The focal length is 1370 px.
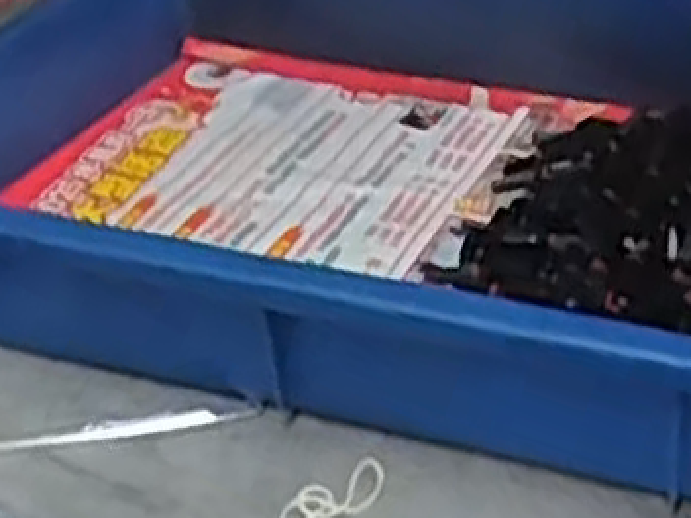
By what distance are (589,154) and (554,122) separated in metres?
0.07

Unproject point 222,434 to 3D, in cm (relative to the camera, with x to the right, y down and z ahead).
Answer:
(-4.5, 6.5, 52.8)

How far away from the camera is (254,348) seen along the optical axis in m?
0.51

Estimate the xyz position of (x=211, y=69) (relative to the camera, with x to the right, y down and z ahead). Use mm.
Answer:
(-75, -106, 775)

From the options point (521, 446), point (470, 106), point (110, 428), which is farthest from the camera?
point (470, 106)

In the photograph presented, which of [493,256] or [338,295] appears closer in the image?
[338,295]

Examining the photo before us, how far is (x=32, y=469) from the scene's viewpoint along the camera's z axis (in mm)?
526

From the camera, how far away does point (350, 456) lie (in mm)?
513

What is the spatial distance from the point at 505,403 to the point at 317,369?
0.241 ft

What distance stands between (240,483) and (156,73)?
34.3 cm

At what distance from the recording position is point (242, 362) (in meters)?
0.52

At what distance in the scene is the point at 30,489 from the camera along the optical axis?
518 mm

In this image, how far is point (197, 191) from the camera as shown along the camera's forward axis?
0.67 m

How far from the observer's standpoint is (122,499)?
0.51 m

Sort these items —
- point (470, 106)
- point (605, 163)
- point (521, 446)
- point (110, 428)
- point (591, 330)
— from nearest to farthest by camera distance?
point (591, 330) → point (521, 446) → point (110, 428) → point (605, 163) → point (470, 106)

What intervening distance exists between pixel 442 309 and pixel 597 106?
0.28 meters

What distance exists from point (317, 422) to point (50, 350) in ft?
0.38

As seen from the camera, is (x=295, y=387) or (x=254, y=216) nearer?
(x=295, y=387)

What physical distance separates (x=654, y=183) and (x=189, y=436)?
0.23 meters

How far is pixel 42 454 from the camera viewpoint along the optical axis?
530mm

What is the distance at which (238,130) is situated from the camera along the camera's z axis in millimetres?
715

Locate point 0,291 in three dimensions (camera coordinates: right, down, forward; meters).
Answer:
(-0.131, 0.012, 0.548)

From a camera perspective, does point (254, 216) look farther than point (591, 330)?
Yes
